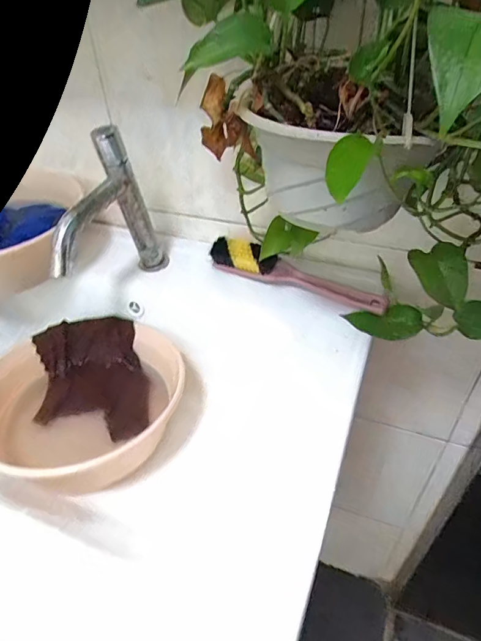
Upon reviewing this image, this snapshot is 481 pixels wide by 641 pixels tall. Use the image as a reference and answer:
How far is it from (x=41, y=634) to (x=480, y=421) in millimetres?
605

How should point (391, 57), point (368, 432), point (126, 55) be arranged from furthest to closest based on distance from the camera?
point (368, 432)
point (126, 55)
point (391, 57)

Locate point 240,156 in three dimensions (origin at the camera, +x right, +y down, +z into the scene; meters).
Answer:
(0.000, -0.163, 0.434)

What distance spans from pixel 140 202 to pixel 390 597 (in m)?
1.13

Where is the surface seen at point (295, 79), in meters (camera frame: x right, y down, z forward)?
(0.041, -0.179, 0.323)

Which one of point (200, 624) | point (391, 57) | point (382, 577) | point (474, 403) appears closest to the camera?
point (391, 57)

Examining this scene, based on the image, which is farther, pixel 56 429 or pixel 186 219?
pixel 186 219

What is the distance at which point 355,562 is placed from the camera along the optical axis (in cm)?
109.3

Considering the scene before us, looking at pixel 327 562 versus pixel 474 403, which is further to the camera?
pixel 327 562

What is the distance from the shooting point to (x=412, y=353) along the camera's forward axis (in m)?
0.59

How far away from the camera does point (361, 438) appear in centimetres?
78.0

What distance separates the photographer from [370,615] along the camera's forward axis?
1.07 m

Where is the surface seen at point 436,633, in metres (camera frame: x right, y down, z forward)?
(0.464, 0.741, 1.032)

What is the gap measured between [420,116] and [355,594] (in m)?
1.18

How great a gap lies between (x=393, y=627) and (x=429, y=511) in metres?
0.41

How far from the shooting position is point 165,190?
0.58 metres

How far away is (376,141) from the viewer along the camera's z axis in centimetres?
27.1

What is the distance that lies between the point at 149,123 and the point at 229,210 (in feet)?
0.45

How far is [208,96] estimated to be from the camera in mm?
361

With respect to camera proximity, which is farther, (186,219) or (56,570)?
(186,219)

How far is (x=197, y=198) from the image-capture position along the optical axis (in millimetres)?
562

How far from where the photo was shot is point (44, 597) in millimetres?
302

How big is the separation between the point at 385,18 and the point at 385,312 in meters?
0.28
